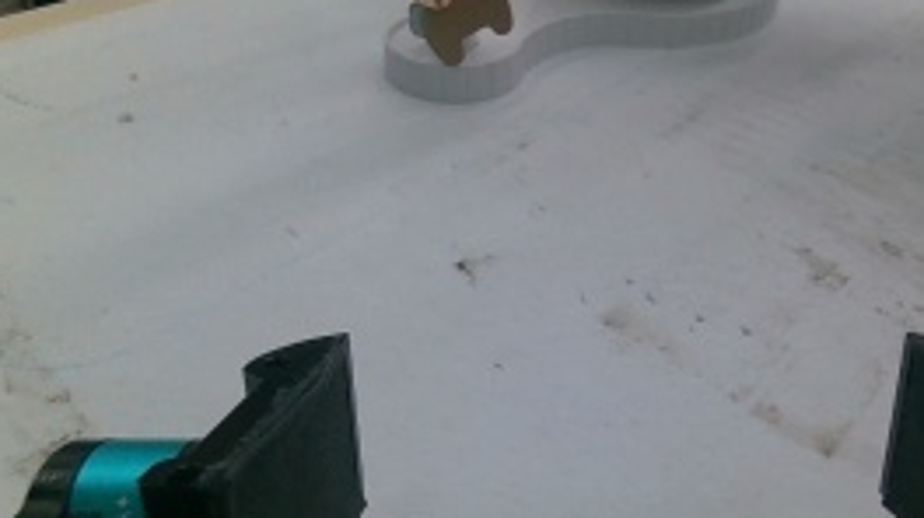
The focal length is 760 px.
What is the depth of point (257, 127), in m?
0.287
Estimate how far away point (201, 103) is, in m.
0.296
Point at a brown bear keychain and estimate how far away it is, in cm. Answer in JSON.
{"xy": [460, 5], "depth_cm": 28.3}
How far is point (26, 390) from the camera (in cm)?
19.2
